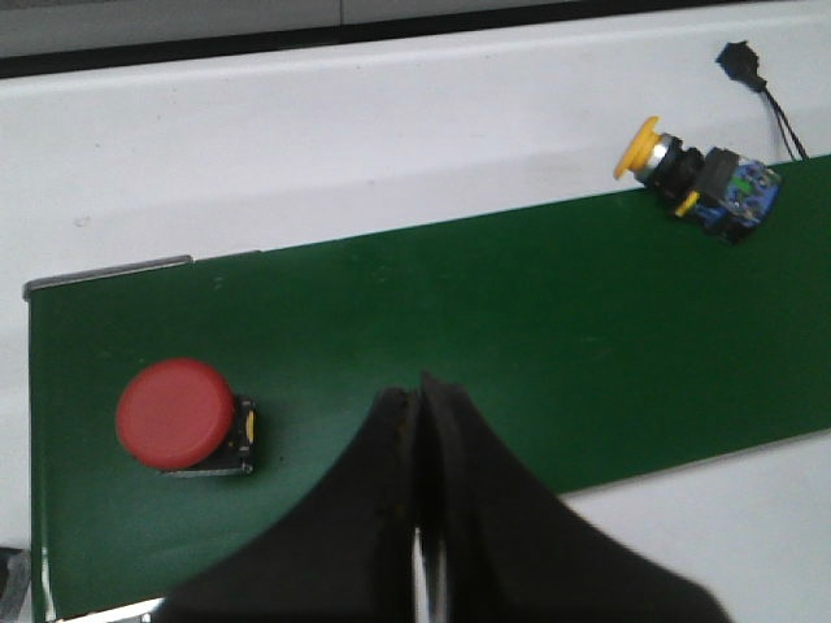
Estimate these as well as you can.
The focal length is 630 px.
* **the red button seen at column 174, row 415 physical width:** 4.0 cm.
